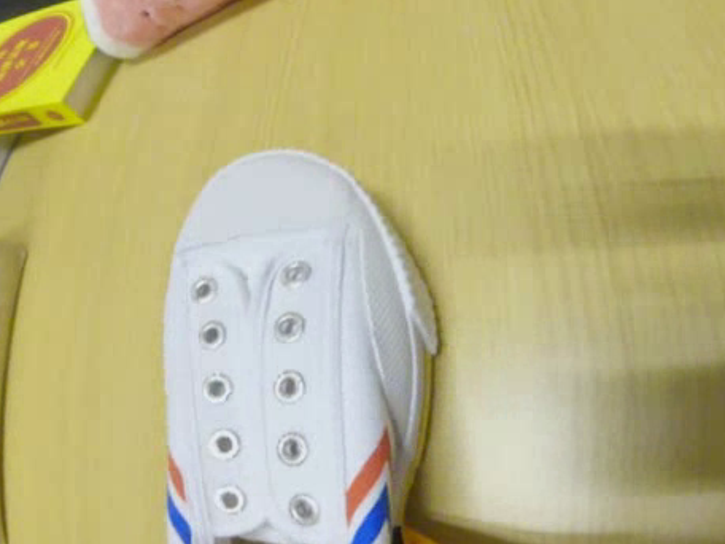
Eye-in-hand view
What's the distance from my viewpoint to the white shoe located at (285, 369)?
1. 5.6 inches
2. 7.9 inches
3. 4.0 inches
1.
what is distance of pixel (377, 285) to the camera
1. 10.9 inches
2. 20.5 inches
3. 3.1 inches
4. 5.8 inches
4.
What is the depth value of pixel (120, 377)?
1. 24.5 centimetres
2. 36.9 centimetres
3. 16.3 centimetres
1.
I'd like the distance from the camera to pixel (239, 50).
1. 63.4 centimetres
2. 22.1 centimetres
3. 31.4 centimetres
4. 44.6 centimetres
3.
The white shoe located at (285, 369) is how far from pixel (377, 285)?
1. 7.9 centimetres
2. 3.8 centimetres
2.
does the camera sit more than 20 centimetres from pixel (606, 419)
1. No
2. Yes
1.
